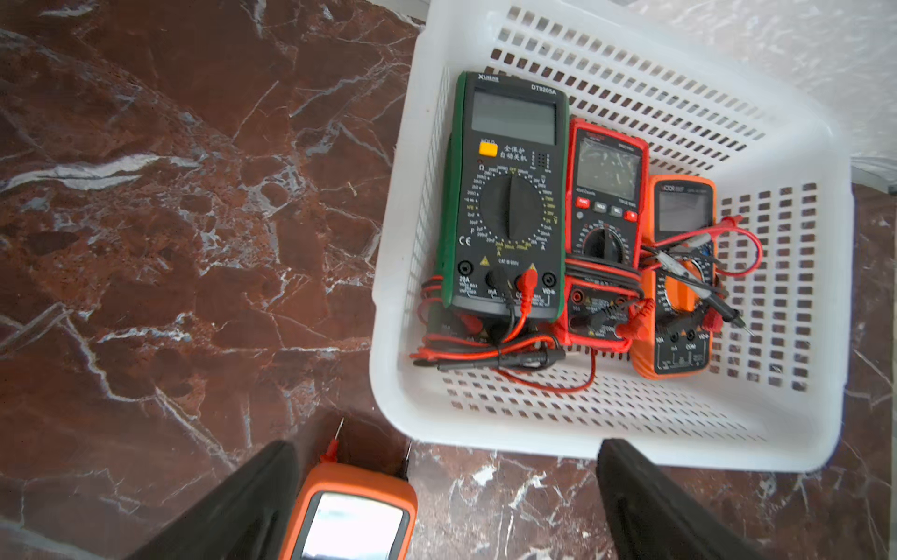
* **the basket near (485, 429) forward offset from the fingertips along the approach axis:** 5.6 cm
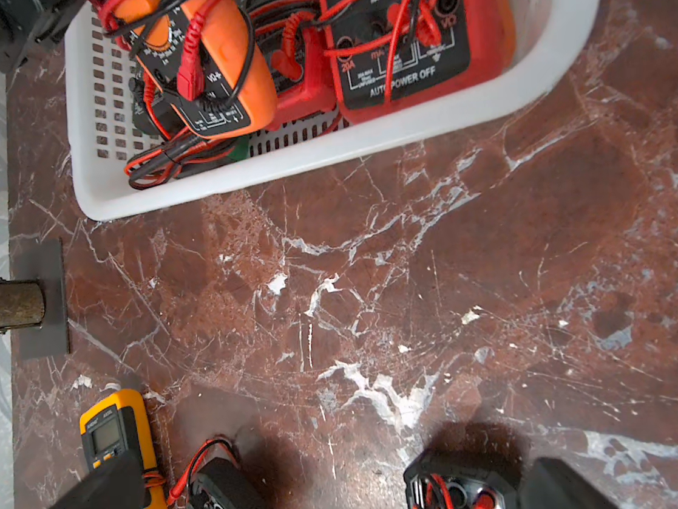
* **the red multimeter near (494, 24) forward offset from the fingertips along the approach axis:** 14.2 cm
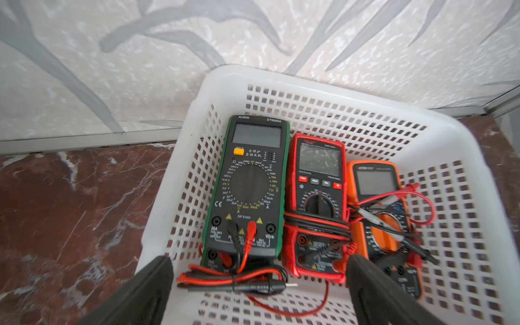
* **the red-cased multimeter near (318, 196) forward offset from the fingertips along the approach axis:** 12.3 cm
